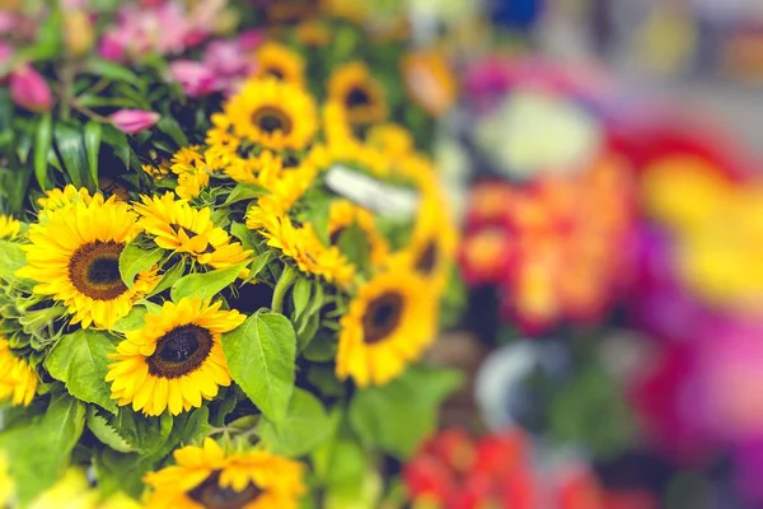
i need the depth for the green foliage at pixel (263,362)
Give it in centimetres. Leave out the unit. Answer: 110.4
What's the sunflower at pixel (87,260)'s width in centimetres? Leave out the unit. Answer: 11.2
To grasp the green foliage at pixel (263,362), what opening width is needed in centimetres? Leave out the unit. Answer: 6.1
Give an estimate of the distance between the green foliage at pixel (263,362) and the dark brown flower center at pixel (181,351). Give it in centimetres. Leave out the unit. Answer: 7.5
